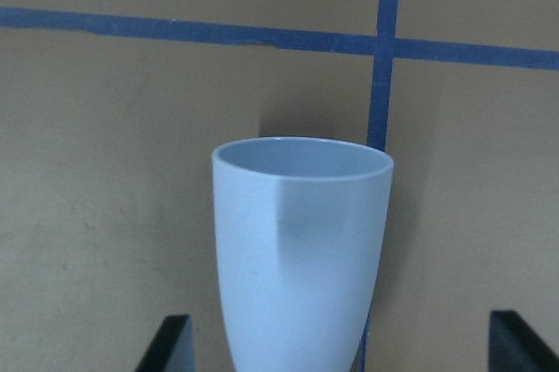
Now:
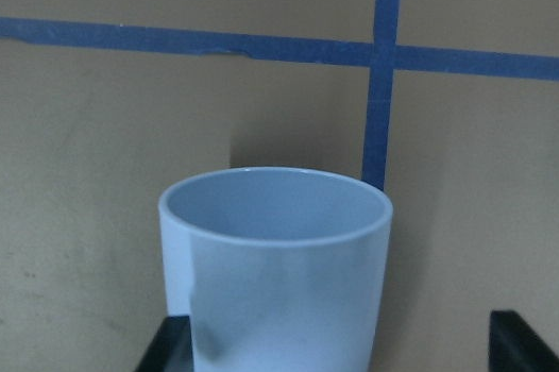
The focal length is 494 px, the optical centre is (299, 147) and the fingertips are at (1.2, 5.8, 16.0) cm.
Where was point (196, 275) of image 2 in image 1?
[246, 207]
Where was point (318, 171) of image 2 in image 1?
[333, 140]
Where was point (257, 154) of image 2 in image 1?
[281, 128]
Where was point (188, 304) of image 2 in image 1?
[236, 233]
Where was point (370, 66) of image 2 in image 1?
[373, 55]
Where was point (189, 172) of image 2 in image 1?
[229, 139]
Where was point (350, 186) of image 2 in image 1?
[358, 151]
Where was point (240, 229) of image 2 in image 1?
[279, 172]
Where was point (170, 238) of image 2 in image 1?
[222, 181]
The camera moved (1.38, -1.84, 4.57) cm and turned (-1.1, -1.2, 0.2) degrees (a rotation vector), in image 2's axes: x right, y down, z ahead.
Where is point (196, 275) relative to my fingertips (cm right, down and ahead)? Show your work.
In image 1: (246, 207)
Lens distortion: small
Corrected for the turn = (246, 207) rotated by (1.1, 1.2, -0.2) degrees = (257, 197)
Shift in y = 197 - 275 = -78 px
Pixels from centre = 197 - 147 = 50 px
Depth = (focal length * move down - pixels from centre * move ahead) / shift = (494 * (-1.84) - 50 * 4.57) / (-78) = (-908.96 - 228.5) / (-78) = -1137.46 / (-78) = 14.6 cm
Right of the camera = (x - centre x) * depth / focal length = (196 - 299) * 14.6 / 494 = -3.0 cm
Down from the camera = (y - centre y) * depth / focal length = (275 - 147) * 14.6 / 494 = 3.8 cm
From the fingertips = (right, down, depth) - fingertips = (-3.0, 3.8, 14.6) - (1.2, 5.8, 16.0) = (-4.2, -2.0, -1.4) cm
Would the fingertips close on that exact spot? no
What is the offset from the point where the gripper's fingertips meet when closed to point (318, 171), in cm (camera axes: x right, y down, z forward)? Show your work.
In image 1: (333, 140)
Lens distortion: small
Corrected for the turn = (333, 140) rotated by (1.1, 1.2, -0.2) degrees = (343, 130)
Shift in y = 130 - 171 = -41 px
Pixels from centre = 130 - 147 = -17 px
Depth = (focal length * move down - pixels from centre * move ahead) / shift = (494 * (-1.84) - (-17) * 4.57) / (-41) = (-908.96 - (-77.69)) / (-41) = -831.27 / (-41) = 20.3 cm
Right of the camera = (x - centre x) * depth / focal length = (318 - 299) * 20.3 / 494 = 0.8 cm
Down from the camera = (y - centre y) * depth / focal length = (171 - 147) * 20.3 / 494 = 1.0 cm
From the fingertips = (right, down, depth) - fingertips = (0.8, 1.0, 20.3) - (1.2, 5.8, 16.0) = (-0.4, -4.8, 4.3) cm
Would the fingertips close on that exact spot? no
